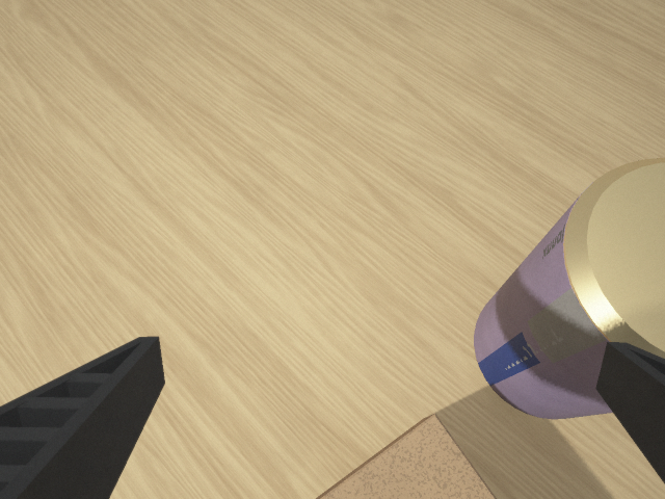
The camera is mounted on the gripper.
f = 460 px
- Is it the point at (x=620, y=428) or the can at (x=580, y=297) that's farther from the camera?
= point at (x=620, y=428)
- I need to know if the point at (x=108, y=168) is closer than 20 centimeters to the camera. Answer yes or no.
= No.
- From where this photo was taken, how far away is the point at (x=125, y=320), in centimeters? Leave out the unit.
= 24.9
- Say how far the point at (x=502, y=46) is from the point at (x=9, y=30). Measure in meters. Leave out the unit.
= 0.360
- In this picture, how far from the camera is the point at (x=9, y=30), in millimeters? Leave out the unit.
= 345
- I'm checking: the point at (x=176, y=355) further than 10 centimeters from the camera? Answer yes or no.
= Yes.
